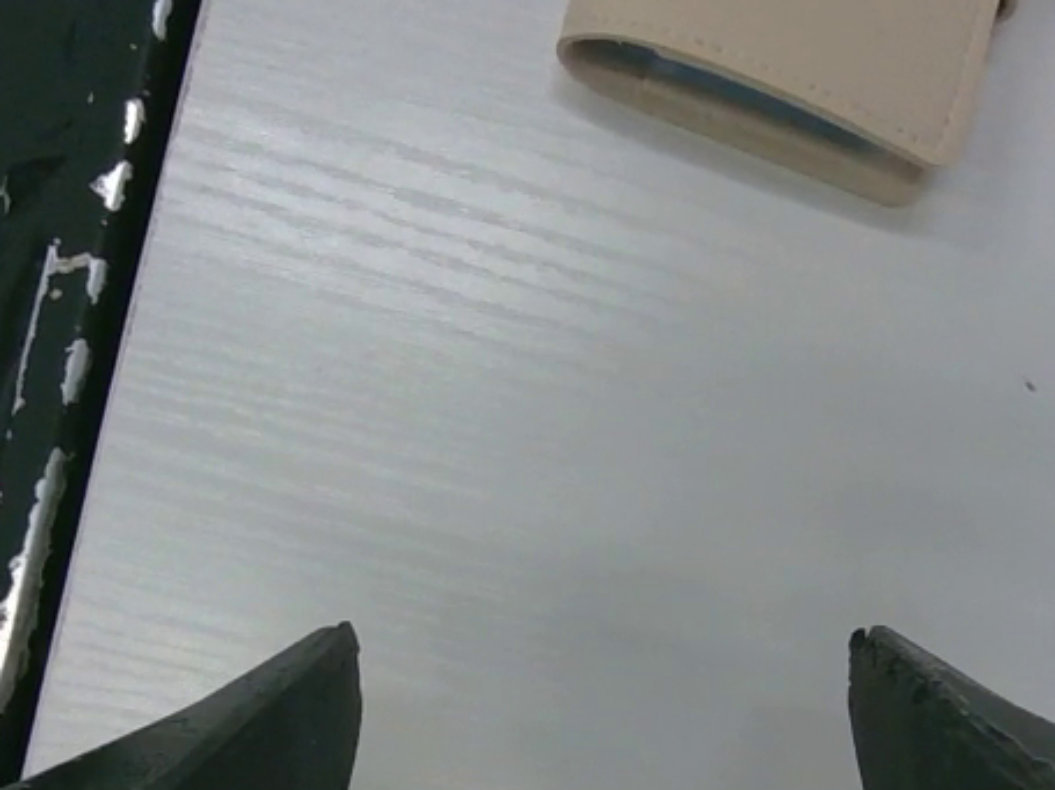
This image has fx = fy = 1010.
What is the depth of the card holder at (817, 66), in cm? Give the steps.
Physical span ≈ 7.1 cm
Opposite edges: (592, 88), (975, 88)
Span in pixels = 975 - 592 = 383 px
Depth = focal length × physical span / span in pixels = 1010 × 7.1 / 383 = 18.7 cm
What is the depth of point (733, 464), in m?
0.194
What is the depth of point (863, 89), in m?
0.178
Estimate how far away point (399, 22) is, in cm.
18.7
